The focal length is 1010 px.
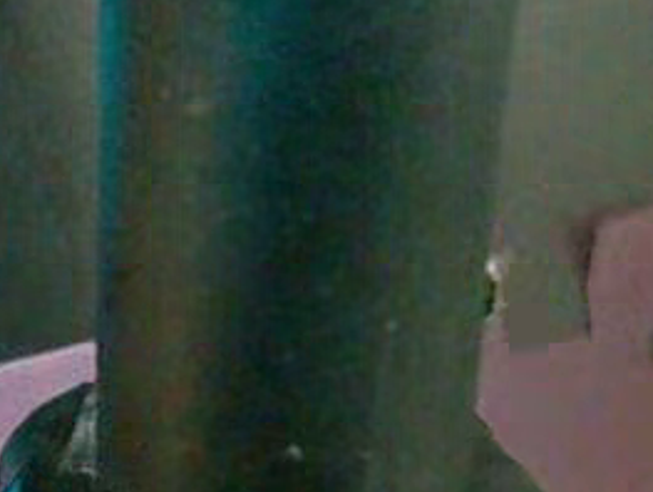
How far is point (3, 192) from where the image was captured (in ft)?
1.096

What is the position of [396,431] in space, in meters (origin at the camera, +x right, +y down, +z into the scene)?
(0.004, 0.011, 0.057)

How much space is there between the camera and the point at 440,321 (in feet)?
0.190

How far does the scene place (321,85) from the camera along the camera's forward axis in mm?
54

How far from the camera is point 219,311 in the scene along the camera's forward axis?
0.180 feet

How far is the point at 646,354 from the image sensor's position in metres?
0.459

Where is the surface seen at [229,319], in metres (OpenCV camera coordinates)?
(-0.005, 0.004, 0.055)

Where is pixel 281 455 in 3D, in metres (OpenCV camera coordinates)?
(-0.002, 0.012, 0.055)

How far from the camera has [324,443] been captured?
0.055 metres

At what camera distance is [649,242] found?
45.6 centimetres

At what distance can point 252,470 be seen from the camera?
55 millimetres

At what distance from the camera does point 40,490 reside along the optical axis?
62 mm
